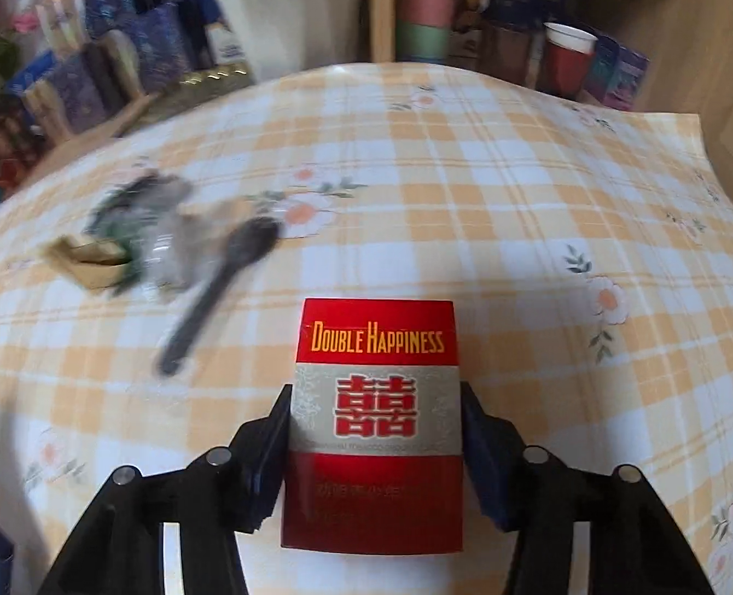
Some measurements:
- What depth would a depth sensor at the camera report for the spot at pixel column 553, row 282? Measure in cm. A rough figure will do. Don't use digits.
- Sixteen centimetres
- is the spot at pixel column 478, row 70 nearer to camera compared to the red cigarette pack at pixel column 373, row 423
Yes or no?
- No
- please estimate depth for the spot at pixel column 508, row 388
Measure in cm. A rough figure will do. Don't use digits.
- Thirteen centimetres
